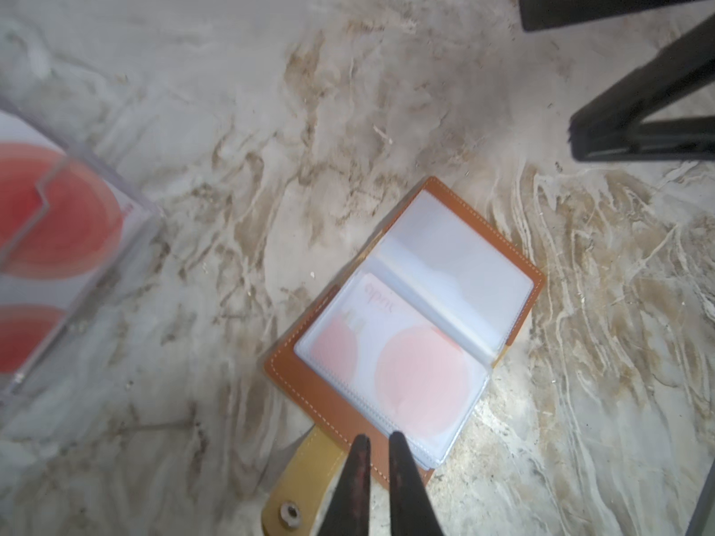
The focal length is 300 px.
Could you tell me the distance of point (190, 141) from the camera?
198mm

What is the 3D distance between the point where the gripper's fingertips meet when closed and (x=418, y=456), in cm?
7.6

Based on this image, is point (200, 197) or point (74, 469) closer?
point (74, 469)

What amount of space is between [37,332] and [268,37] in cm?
21.7

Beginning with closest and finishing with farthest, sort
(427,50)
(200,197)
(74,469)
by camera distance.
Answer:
(74,469) < (200,197) < (427,50)

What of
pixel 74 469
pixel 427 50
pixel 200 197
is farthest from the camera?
pixel 427 50

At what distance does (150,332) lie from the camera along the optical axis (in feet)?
0.53

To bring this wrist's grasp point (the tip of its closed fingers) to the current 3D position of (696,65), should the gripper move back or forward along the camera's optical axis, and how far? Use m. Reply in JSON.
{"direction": "back", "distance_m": 0.026}

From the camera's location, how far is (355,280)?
17.1 centimetres

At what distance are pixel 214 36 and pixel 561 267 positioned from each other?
0.29 meters

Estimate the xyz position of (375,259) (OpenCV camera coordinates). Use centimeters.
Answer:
(1.1, -0.4, 18.0)

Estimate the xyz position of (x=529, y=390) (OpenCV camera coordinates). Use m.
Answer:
(0.108, 0.072, 0.178)

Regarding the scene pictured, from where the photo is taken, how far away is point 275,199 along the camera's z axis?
0.635ft

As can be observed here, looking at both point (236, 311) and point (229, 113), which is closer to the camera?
point (236, 311)

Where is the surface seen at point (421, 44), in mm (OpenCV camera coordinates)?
(53, -171, 252)

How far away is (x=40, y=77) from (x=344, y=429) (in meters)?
0.26

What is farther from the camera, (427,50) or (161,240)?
(427,50)

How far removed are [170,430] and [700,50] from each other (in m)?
0.22

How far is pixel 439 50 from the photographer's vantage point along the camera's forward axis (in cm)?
25.4

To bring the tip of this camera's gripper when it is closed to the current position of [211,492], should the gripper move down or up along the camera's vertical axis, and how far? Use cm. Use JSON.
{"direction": "down", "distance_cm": 4.4}

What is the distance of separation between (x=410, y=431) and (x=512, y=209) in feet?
0.53

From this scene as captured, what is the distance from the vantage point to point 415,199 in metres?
0.20

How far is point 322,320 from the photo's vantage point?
0.16 m

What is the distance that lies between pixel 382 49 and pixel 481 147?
4.21 inches

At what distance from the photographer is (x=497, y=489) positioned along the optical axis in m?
0.16

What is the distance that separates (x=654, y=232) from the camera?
22.9cm

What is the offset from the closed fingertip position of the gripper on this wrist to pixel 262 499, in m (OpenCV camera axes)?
(-0.051, 0.050, 0.054)
